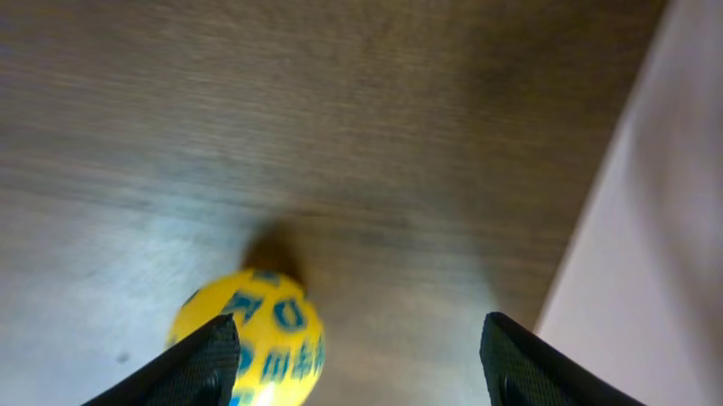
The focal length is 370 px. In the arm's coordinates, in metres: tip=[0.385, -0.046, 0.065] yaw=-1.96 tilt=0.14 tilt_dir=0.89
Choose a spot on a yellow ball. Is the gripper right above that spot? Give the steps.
Yellow ball: pixel (279, 326)
Spot straight below the gripper: (383, 213)
Offset right in the image ≈ -0.035 m
Offset up in the image ≈ -0.031 m
Image right, in the arm's axes = (cos(yaw), sin(yaw)) = (cos(-1.96), sin(-1.96)) = (-0.379, -0.925)
Image up, in the arm's axes = (-sin(yaw), cos(yaw)) = (0.925, -0.379)
Move = offset right * image right + offset up * image up = -0.035 * (-0.379, -0.925) + (-0.031) * (0.925, -0.379) = (-0.015, 0.044) m
Target = tip + move = (0.385, -0.046) + (-0.015, 0.044) = (0.370, -0.002) m
Length of the move = sqrt((-0.015)^2 + 0.044^2) = 0.046 m
Lined up (within 0.02 m)? 0.046 >= 0.02, so no
